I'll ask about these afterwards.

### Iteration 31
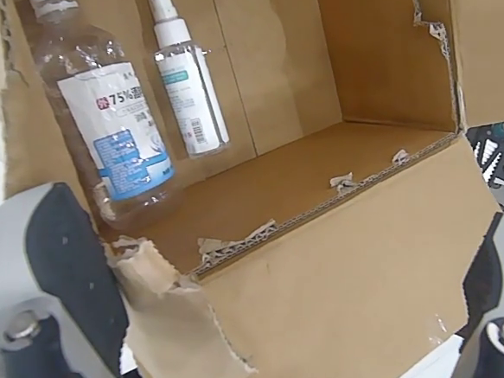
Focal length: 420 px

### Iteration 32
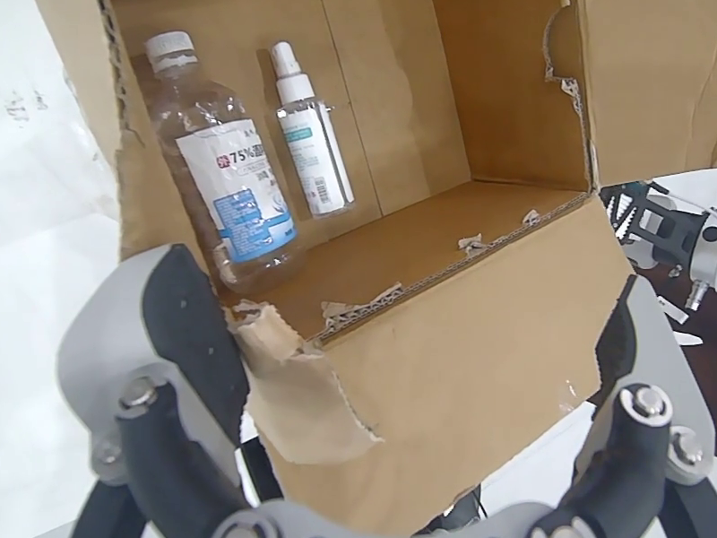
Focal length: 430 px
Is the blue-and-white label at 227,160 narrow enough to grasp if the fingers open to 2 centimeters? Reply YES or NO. NO
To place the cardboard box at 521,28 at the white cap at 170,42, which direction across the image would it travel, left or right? left
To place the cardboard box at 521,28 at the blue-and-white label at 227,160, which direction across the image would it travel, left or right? left
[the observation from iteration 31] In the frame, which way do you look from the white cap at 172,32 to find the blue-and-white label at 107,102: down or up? down
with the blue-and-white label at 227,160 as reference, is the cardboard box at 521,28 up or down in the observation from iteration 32 up
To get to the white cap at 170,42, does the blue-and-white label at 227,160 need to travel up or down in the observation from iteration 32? up
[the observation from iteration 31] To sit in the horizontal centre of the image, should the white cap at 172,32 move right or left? right
